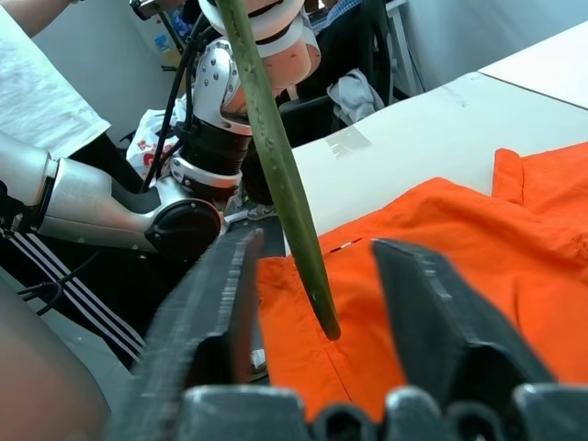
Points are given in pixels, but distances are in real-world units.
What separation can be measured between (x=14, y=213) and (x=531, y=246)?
1.271 ft

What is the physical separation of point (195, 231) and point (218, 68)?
135mm

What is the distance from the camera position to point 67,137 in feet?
2.217

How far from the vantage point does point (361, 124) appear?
23.93 inches

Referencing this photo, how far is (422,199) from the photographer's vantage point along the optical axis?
358 mm

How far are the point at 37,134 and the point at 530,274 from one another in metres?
0.768

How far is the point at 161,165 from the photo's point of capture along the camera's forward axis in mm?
323

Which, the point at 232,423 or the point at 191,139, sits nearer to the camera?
the point at 232,423

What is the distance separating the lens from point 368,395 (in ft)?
0.788

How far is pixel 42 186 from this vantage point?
275mm

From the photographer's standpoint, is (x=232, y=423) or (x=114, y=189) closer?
(x=232, y=423)

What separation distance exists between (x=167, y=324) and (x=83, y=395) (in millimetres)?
234

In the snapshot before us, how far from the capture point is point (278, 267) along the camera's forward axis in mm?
376

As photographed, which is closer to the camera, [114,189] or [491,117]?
[114,189]

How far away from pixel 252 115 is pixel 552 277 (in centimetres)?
25.9

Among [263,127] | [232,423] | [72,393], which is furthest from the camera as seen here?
[72,393]

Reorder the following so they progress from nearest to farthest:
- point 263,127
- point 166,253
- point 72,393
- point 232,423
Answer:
point 232,423 → point 263,127 → point 72,393 → point 166,253

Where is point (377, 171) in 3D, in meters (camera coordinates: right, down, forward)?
(0.115, -0.064, 0.476)

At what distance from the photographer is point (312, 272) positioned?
97mm

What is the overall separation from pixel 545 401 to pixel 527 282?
0.256 metres

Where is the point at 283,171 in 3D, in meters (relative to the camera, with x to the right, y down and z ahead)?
(-0.001, -0.012, 0.090)

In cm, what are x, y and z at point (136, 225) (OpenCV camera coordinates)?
(-12.9, 0.5, 30.6)

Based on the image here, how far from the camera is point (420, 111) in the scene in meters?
0.561
